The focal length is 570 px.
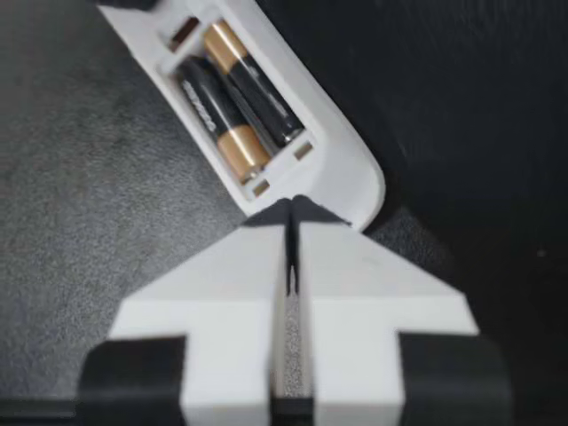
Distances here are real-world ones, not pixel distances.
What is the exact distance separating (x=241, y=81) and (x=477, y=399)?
0.154 m

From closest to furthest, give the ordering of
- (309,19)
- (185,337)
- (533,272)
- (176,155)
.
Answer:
(185,337) → (533,272) → (309,19) → (176,155)

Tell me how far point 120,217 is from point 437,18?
152mm

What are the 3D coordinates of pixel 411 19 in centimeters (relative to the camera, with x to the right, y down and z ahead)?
(4.3, -6.7, 18.8)

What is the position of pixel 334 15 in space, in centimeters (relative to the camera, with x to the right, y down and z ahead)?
(1.9, -7.3, 19.9)

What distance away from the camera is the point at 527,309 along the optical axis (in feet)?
0.596

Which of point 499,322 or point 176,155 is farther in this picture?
point 176,155

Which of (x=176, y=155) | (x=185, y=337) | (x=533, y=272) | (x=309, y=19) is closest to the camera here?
(x=185, y=337)

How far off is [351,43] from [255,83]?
0.038 meters

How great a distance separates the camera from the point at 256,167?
187 mm

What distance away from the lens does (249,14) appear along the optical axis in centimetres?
19.5

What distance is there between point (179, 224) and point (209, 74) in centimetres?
6.7

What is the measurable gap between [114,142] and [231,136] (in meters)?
0.080

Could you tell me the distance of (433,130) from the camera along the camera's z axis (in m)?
0.188

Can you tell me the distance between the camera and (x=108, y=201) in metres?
0.250

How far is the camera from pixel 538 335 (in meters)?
0.181

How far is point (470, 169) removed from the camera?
0.184 m

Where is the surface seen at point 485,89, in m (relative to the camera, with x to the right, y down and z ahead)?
(0.065, -0.042, 0.180)

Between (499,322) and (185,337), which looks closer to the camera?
(185,337)

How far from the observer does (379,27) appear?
193mm

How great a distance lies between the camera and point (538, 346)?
0.181 m

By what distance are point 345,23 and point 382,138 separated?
42 millimetres
